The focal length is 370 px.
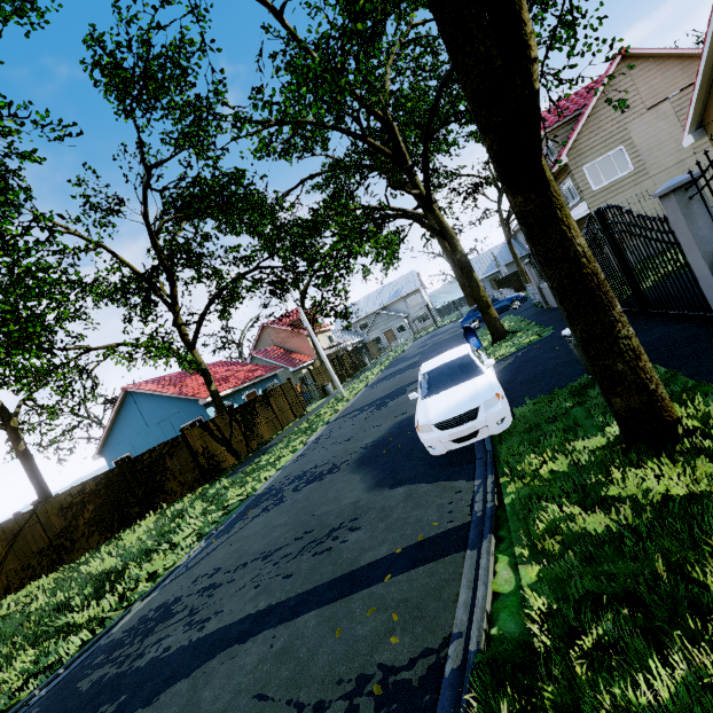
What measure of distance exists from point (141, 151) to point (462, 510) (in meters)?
15.6

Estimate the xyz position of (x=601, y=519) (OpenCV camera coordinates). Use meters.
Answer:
(2.19, 1.47, 3.28)

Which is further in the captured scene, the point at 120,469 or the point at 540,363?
the point at 120,469

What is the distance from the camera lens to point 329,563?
510 centimetres

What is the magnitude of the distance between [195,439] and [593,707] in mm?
16278

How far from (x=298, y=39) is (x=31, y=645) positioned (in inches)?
674

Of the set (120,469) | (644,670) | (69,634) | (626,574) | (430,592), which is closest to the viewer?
(644,670)

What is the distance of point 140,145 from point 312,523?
14036mm

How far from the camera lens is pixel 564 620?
8.99ft

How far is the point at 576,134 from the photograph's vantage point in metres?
19.0

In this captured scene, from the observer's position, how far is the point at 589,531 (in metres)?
3.35

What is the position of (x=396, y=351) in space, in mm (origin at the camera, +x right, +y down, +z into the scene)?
(4693, -572, 43469)

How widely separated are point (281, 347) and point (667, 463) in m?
39.3

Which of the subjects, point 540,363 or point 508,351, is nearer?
point 540,363

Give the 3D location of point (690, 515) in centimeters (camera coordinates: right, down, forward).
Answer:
(265, 126, 290)

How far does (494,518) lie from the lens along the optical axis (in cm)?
429

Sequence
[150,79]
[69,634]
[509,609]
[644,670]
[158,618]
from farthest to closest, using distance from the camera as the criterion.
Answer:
[150,79] → [69,634] → [158,618] → [509,609] → [644,670]

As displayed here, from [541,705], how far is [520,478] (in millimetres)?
2771

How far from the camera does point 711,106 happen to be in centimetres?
957

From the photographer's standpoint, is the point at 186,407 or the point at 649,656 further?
the point at 186,407

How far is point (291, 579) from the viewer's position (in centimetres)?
518

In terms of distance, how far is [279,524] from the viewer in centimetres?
749

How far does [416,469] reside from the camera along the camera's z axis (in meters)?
6.79
